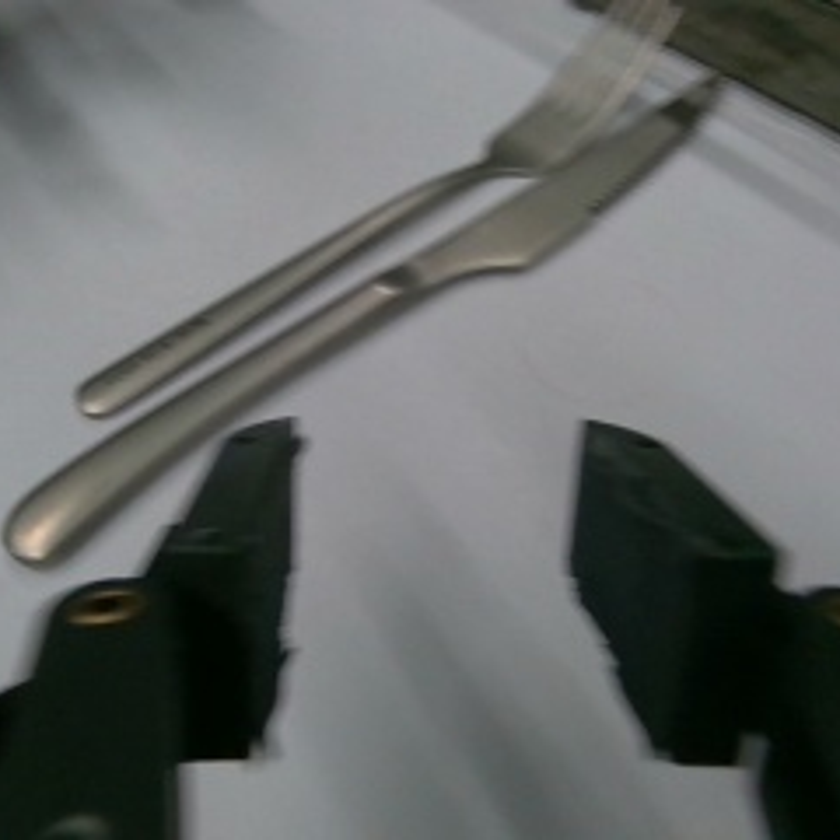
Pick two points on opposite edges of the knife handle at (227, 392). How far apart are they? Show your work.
Real size ≈ 11.4 cm
Edge pixels: (9, 549), (399, 269)
Apparent size = √((399 − 9)² + (549 − 269)²) = 480 px
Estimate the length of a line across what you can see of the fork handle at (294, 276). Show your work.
Real size ≈ 12.9 cm
Edge pixels: (80, 408), (483, 161)
Apparent size = √((483 − 80)² + (408 − 161)²) = 473 px
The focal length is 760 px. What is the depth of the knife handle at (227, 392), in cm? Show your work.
Depth = focal length × real size ÷ apparent size = 760 × 11.4 ÷ 480 = 18.1 cm
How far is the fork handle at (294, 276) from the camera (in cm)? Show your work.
Depth = focal length × real size ÷ apparent size = 760 × 12.9 ÷ 473 = 20.7 cm
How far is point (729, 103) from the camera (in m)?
0.218
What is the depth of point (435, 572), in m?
0.151
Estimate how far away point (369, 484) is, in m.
0.165
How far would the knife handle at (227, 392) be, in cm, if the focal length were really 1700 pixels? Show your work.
Depth = focal length × real size ÷ apparent size = 1700 × 11.4 ÷ 480 = 40.4 cm
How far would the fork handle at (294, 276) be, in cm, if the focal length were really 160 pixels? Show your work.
Depth = focal length × real size ÷ apparent size = 160 × 12.9 ÷ 473 = 4.4 cm
